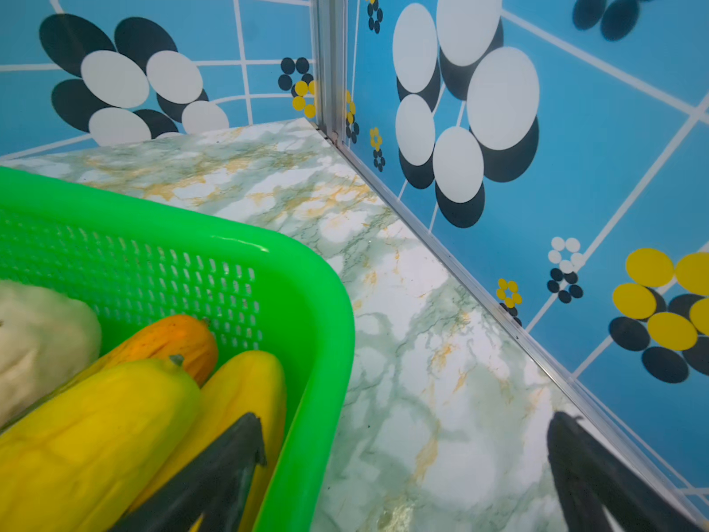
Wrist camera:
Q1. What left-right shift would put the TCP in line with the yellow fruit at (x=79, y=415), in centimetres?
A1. Left: 11.4 centimetres.

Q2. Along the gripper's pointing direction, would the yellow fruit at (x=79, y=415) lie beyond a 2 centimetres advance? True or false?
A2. False.

